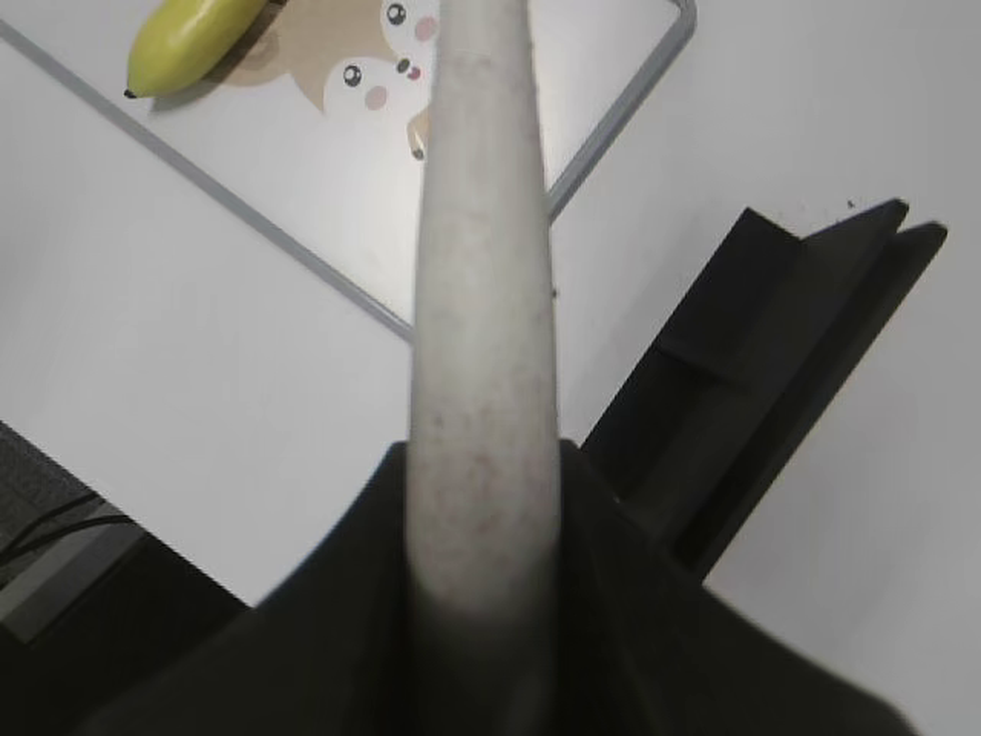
Query: Side of the plastic banana at 189,40 with respect to the end effector: left or right?
Result: Left!
Query: distance left right from fingers to the black knife stand at 767,353?
Result: Should be 10.7 cm right.
Query: move needed by the fingertips to reach the cleaver at 479,276, gripper frame
Result: To get to the cleaver at 479,276: 0.1 cm left, 4.4 cm up and 1.8 cm back.
Query: How much more must the gripper move forward for its fingers to be level with the black knife stand at 767,353?
Result: About 15.0 cm.
Query: Tell me how much farther the gripper must advance to line up with the plastic banana at 189,40.
Result: The plastic banana at 189,40: 30.1 cm.
